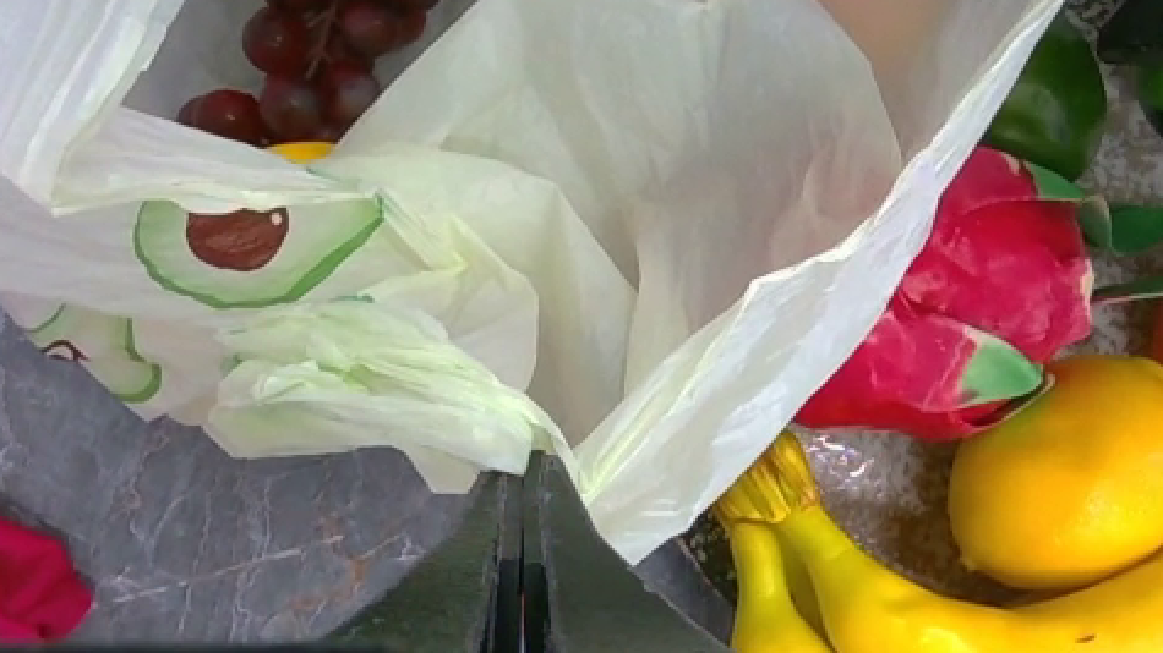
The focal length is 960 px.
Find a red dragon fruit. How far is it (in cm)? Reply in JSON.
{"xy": [992, 299], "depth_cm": 25.7}
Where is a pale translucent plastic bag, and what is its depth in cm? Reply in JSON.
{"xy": [632, 206], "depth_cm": 26.1}
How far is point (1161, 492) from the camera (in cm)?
28.9
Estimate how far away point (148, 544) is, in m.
0.340
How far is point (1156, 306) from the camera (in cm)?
34.2
